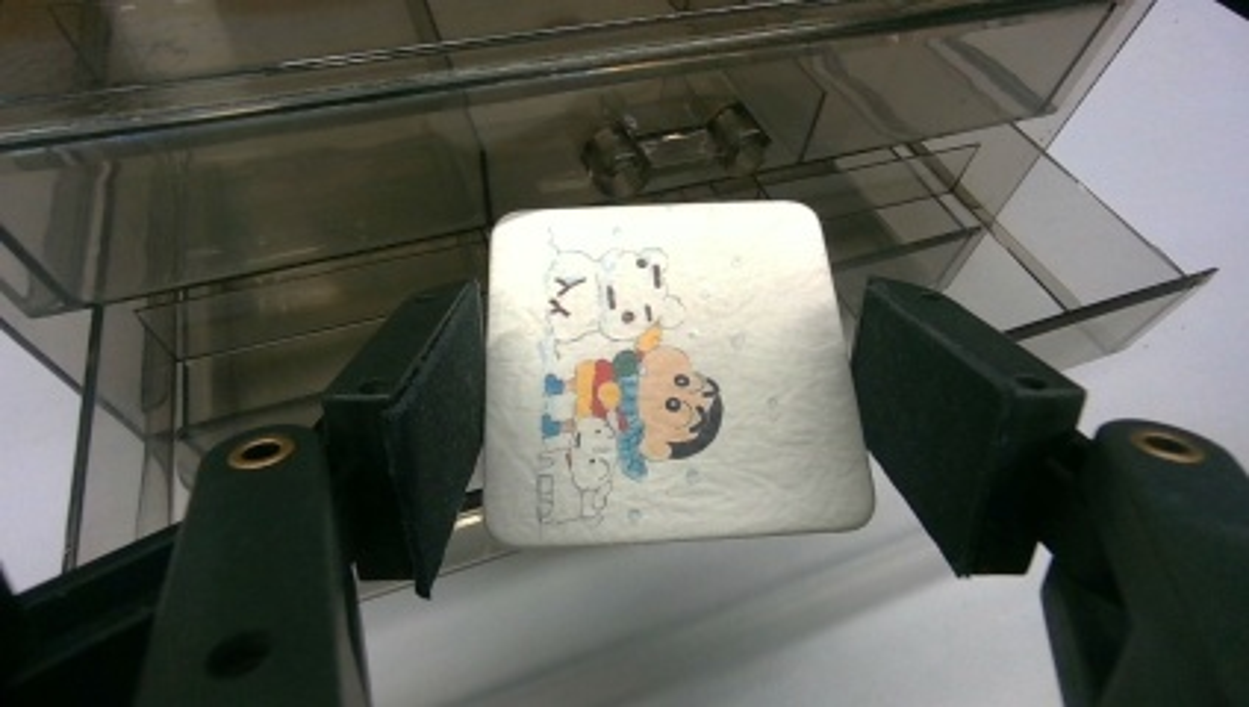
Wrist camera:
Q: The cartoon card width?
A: 5.6 centimetres.
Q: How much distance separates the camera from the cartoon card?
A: 9.3 centimetres.
